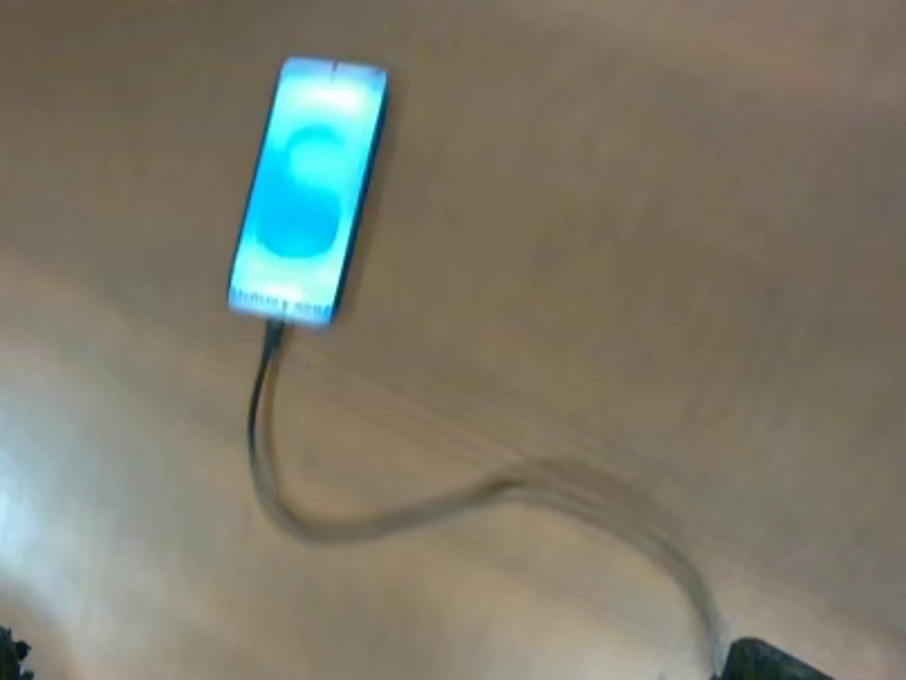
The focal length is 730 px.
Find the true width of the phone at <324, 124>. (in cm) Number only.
7.6
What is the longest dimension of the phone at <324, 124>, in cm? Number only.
17.5
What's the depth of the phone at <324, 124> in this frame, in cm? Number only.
48.1
